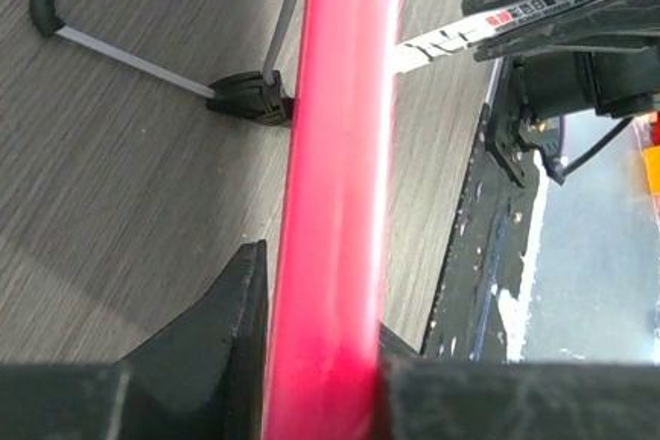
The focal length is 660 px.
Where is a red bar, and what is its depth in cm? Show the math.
Position in the image: (327, 311)
Edges: (288, 174), (387, 182)
Size in pixels = √((387 - 288)² + (182 - 174)²) = 99 px
Actual size ≈ 1.0 cm
Depth = focal length × actual size / size in pixels = 660 × 1.0 / 99 = 6.7 cm
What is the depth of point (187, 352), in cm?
8.5
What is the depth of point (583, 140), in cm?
75.5
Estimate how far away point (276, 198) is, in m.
0.368
